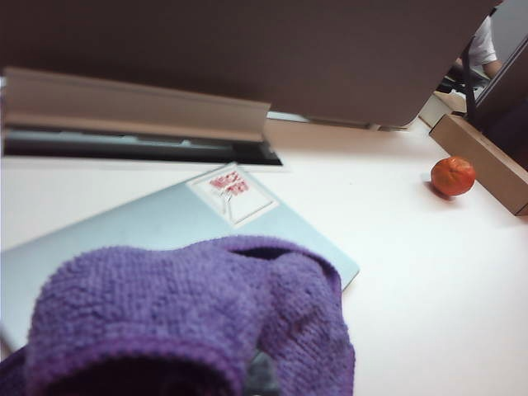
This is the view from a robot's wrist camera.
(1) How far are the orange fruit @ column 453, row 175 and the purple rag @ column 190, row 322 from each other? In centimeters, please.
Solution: roughly 71.9 centimeters
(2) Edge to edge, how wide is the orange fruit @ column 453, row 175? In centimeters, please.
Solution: About 8.3 centimeters.
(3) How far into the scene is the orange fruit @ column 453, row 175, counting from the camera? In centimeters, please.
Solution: The depth is 70.7 centimeters.
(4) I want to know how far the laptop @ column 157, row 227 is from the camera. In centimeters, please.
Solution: 39.1 centimeters or so.
